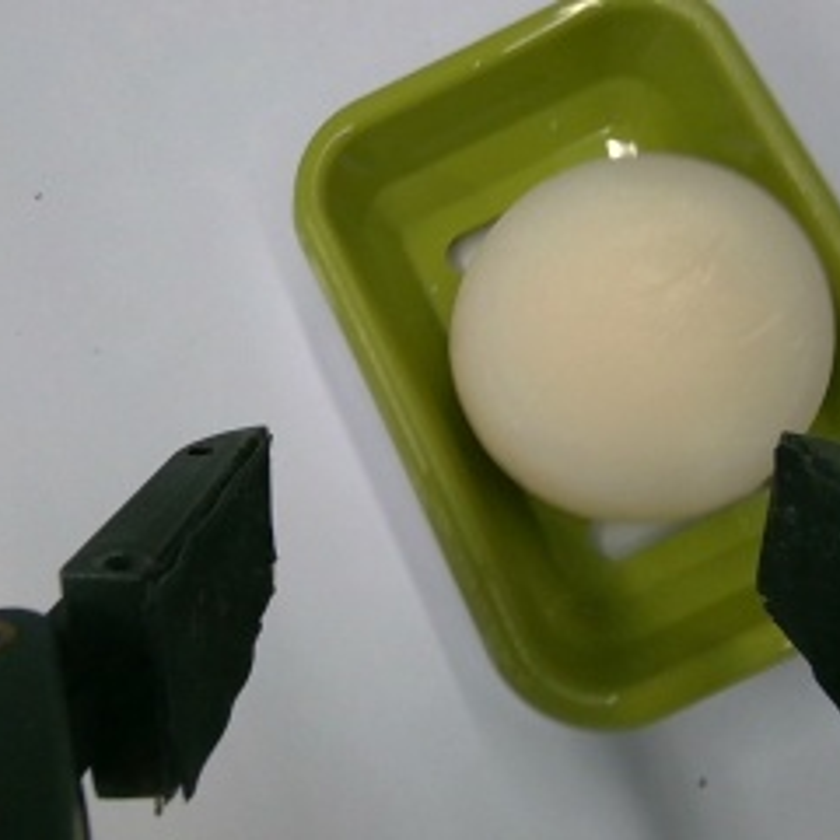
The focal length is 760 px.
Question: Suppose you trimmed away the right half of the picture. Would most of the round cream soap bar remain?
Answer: no

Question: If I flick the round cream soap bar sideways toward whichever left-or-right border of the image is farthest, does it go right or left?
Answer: left

